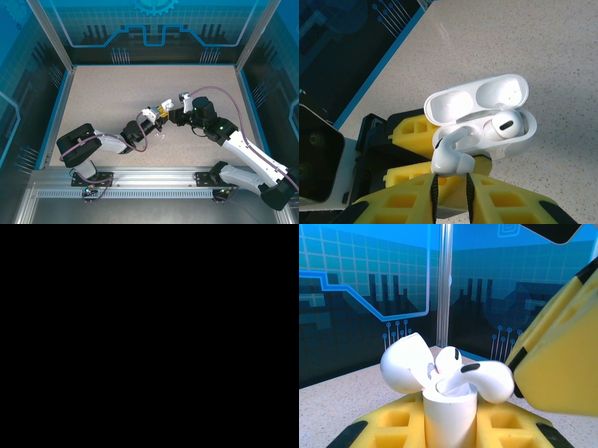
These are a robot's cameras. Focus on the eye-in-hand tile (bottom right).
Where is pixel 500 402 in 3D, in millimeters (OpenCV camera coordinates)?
(20, 25, 68)

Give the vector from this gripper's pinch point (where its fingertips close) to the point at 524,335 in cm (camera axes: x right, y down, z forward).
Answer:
(4.0, -3.4, 0.5)

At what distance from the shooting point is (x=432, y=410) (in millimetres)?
66

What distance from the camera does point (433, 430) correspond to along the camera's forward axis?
0.221ft

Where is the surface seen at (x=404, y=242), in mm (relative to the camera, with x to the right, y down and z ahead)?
(-151, -322, 626)

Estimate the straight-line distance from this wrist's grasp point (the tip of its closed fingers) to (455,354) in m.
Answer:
0.03

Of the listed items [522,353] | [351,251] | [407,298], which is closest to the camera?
[522,353]

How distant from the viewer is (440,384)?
0.07 metres

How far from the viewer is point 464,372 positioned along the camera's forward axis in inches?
2.61

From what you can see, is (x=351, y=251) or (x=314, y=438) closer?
(x=314, y=438)

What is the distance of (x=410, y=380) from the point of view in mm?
67

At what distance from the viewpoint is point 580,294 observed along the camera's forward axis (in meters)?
0.06

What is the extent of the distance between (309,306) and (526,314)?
0.63 metres

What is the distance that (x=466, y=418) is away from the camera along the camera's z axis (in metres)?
0.07

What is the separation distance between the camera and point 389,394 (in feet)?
1.52

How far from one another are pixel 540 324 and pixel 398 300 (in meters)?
0.63

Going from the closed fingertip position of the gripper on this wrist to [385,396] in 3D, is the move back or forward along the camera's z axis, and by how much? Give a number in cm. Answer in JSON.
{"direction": "forward", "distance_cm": 36.2}

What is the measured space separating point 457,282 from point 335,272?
0.44 meters

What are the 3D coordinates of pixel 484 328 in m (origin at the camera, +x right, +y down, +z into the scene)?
(0.142, -0.027, 0.715)

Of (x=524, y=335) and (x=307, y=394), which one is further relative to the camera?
(x=307, y=394)

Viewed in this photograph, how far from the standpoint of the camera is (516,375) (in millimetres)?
62

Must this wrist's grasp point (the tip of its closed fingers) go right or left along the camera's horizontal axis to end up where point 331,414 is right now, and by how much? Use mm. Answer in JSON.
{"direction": "left", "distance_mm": 253}

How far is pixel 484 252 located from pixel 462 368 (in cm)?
67.9

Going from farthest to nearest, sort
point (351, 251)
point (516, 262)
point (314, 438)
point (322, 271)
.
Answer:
point (516, 262) > point (351, 251) > point (322, 271) > point (314, 438)

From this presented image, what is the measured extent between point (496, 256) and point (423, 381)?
65.6 centimetres

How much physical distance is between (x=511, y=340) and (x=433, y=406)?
0.63m

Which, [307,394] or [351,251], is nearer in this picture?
[307,394]
